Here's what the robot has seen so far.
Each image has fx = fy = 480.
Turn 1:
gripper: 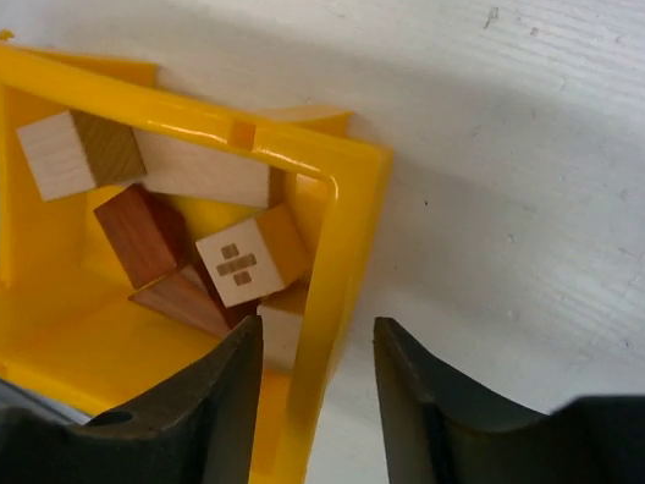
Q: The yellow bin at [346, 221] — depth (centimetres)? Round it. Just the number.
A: 12
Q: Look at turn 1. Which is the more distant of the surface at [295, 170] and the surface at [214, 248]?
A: surface at [214, 248]
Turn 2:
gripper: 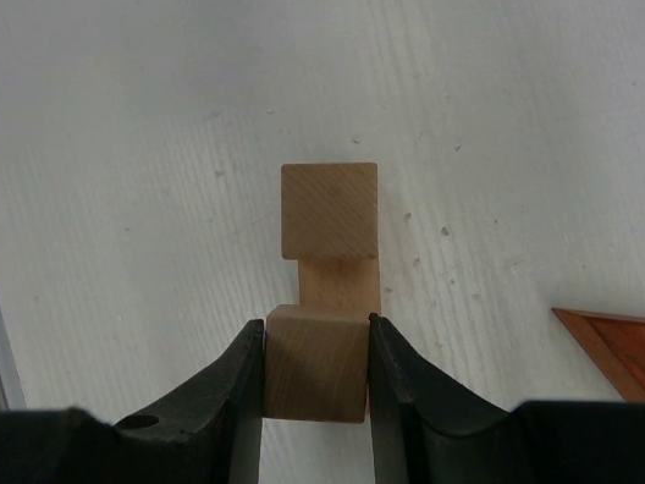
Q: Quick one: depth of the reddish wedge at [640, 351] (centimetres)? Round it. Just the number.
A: 15
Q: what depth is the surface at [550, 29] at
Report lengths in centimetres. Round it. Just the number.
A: 19
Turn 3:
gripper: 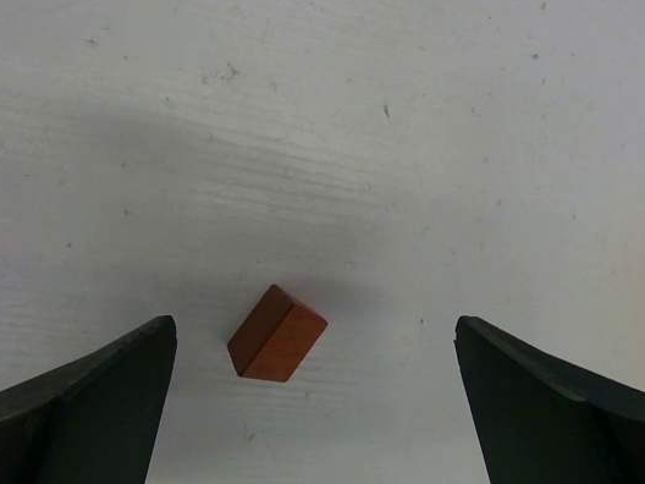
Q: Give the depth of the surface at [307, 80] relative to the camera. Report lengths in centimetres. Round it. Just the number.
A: 18
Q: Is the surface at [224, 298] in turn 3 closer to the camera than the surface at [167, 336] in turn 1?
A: Yes
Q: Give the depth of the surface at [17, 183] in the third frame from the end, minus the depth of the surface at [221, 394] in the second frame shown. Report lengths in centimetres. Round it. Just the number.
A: 11
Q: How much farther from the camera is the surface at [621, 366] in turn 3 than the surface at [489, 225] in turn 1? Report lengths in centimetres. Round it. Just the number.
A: 7
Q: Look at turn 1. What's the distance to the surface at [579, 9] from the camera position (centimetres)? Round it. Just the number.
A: 15
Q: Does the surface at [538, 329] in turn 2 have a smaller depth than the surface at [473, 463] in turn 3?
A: Yes
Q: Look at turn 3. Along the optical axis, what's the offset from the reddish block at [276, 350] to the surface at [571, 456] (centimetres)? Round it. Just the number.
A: -9
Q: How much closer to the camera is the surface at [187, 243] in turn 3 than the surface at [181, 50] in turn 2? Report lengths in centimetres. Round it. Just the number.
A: 3
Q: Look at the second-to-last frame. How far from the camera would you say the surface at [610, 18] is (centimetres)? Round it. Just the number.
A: 19
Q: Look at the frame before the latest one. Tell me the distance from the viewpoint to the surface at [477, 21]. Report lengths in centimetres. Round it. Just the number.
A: 19
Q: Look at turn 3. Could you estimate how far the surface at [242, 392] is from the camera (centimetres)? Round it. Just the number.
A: 18
